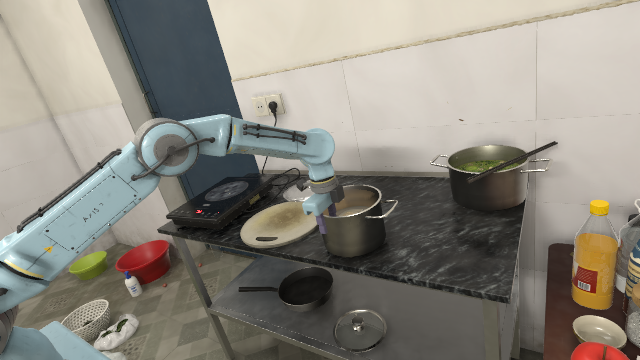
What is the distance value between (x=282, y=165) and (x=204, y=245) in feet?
4.623

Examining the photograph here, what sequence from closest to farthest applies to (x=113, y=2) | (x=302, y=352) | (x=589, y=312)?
1. (x=589, y=312)
2. (x=302, y=352)
3. (x=113, y=2)

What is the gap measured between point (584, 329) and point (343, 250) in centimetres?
58.9

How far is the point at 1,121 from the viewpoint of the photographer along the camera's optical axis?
99.04 inches

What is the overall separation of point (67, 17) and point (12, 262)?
218.0cm

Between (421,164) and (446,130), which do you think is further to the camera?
(421,164)

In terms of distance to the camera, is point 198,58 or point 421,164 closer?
point 421,164

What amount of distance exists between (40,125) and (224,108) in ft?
6.032

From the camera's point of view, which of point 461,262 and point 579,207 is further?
point 579,207

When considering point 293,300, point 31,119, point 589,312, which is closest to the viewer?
point 589,312

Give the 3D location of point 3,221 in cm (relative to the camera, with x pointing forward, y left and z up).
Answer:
(253.3, 234.1, -30.7)

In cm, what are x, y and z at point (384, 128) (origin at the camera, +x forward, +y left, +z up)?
(127.3, -24.0, 19.1)

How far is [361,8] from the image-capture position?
1.137 m

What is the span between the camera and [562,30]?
888mm

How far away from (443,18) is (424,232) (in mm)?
638

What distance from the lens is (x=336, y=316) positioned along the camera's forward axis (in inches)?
51.23

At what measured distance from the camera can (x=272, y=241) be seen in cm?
105.9

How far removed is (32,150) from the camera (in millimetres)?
2663

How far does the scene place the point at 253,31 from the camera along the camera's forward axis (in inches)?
55.21

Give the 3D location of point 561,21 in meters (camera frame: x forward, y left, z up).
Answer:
(0.881, -0.621, 0.408)

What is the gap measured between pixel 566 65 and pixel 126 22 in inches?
87.91

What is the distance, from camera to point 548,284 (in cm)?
96.2

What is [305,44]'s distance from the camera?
1304mm
